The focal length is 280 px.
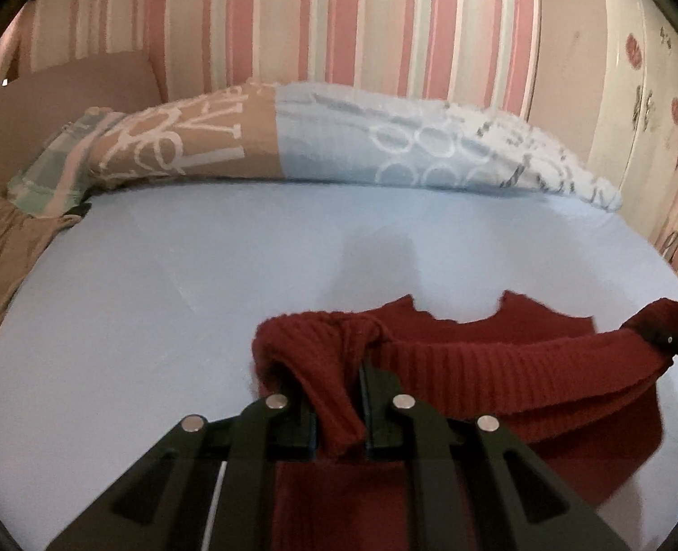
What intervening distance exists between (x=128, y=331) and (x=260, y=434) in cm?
29.5

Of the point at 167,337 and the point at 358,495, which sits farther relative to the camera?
the point at 167,337

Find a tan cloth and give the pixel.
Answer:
(4,250)

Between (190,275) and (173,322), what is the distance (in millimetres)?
82

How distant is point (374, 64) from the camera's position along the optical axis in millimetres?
1128

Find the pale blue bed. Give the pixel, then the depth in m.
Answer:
[202, 295], 0.306 m

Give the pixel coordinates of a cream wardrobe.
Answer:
[643,92]

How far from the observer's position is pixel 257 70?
43.90 inches

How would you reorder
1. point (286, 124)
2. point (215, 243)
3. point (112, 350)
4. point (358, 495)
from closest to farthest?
point (358, 495), point (112, 350), point (215, 243), point (286, 124)

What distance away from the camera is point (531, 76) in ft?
3.445

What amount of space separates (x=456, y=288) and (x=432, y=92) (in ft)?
4.589

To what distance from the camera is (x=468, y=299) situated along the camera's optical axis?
32.1 cm

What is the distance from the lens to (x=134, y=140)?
47.9 cm

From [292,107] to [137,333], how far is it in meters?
0.527

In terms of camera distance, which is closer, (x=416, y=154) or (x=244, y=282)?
(x=244, y=282)

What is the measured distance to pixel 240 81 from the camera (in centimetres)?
114.7

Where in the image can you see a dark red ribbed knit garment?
(517,367)

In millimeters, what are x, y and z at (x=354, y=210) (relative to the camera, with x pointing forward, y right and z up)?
(476, 27, 114)

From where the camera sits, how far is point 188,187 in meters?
0.542

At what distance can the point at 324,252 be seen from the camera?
1.249 ft

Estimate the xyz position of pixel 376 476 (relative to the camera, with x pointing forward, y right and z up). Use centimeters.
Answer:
(16.6, 2.8, -14.9)
